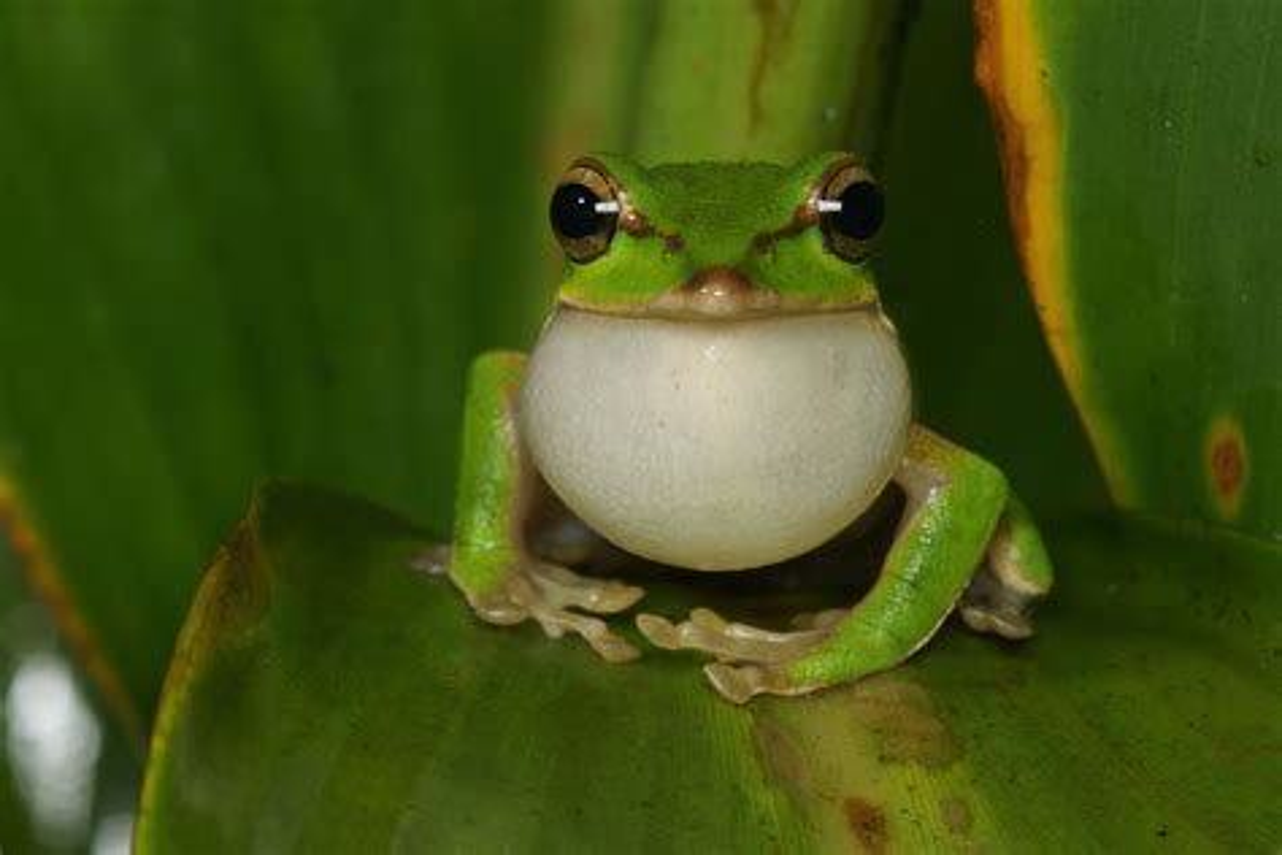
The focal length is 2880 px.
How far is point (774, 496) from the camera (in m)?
0.113
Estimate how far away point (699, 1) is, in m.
0.126
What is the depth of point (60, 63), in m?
0.130
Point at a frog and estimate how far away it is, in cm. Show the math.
Pixel: (726, 428)
Edges: (558, 293), (1029, 634)
Size in the image = √((1029 - 558)² + (634 - 293)²) = 581 px
Actual size ≈ 2.3 cm
Distance = focal length × actual size / size in the image = 2880 × 2.3 / 581 = 11.4 cm
